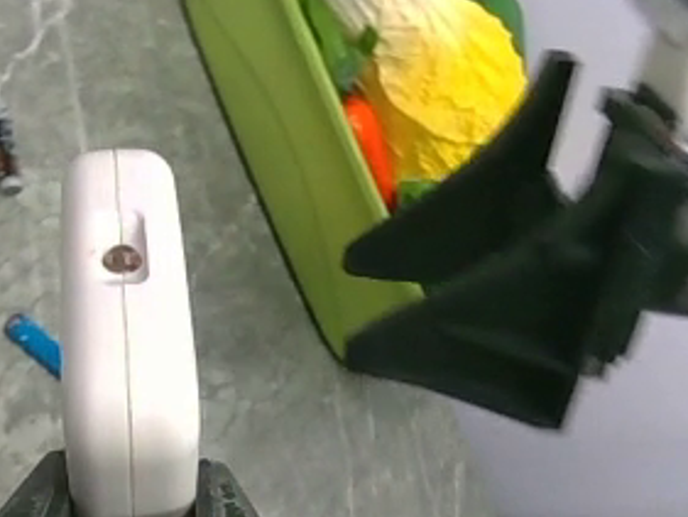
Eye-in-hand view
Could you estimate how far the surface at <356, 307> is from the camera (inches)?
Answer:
approx. 24 in
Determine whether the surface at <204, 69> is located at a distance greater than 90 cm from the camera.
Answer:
no
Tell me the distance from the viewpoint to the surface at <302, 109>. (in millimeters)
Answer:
approx. 599 mm
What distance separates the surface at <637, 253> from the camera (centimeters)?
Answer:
approx. 32 cm
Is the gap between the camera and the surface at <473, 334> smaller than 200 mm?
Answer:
no
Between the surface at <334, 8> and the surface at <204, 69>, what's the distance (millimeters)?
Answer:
approx. 94 mm
